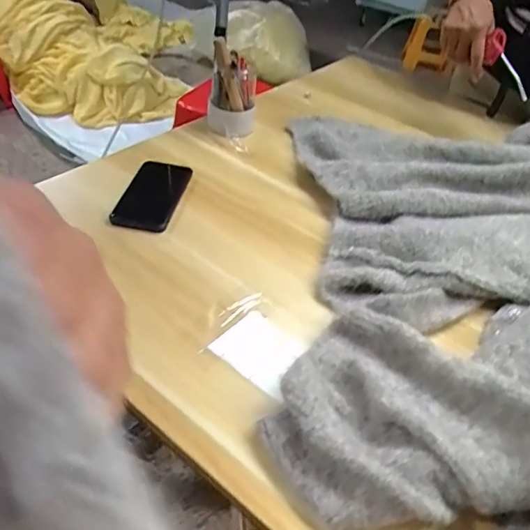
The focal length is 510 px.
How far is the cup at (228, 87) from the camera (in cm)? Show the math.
Opposite edges: (223, 38), (217, 134)
Real size ~ 16.3 cm
Size in pixels = sqrt((223 - 217)**2 + (134 - 38)**2) = 96 px
Depth = focal length * real size / size in pixels = 510 * 16.3 / 96 = 86.6 cm
